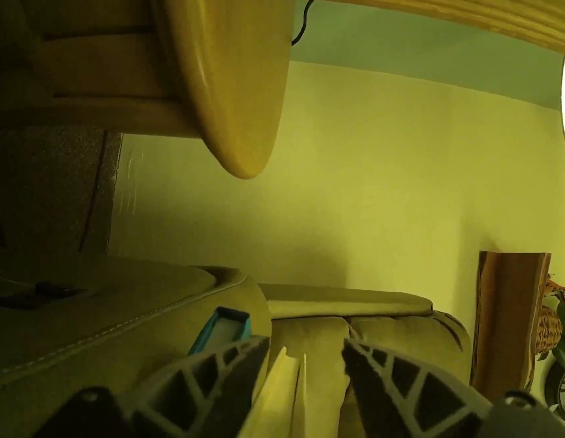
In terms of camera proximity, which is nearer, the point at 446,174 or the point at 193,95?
the point at 193,95

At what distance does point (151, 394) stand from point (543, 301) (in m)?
1.251

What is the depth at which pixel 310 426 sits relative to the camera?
468 mm

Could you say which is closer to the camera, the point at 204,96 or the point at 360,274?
the point at 204,96

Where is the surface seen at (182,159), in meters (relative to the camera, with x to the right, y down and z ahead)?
(-0.352, -0.212, 1.152)

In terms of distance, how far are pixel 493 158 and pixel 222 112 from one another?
121.5cm

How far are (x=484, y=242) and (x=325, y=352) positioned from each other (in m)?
0.862

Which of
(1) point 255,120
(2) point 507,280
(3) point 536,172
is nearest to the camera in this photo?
(1) point 255,120

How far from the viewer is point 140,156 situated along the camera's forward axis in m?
1.166

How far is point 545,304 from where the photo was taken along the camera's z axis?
0.918 metres

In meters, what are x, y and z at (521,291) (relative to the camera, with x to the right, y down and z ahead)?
(0.742, 0.216, 0.884)

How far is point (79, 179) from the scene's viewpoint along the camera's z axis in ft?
3.168

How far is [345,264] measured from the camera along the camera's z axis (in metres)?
1.074

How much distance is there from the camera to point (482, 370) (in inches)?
38.35

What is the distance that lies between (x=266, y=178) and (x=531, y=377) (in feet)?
3.427

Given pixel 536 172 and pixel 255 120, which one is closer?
pixel 255 120

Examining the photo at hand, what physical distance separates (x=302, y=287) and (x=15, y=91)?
0.547 m

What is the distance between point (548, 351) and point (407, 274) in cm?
57.7

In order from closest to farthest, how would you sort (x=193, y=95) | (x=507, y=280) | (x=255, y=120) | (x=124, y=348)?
(x=124, y=348) → (x=193, y=95) → (x=255, y=120) → (x=507, y=280)

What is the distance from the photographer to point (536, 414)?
2.25 inches

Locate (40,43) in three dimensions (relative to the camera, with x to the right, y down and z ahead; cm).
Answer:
(-13.9, -10.2, 16.8)

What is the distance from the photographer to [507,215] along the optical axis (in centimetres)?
106.8

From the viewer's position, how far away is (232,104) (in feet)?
0.664
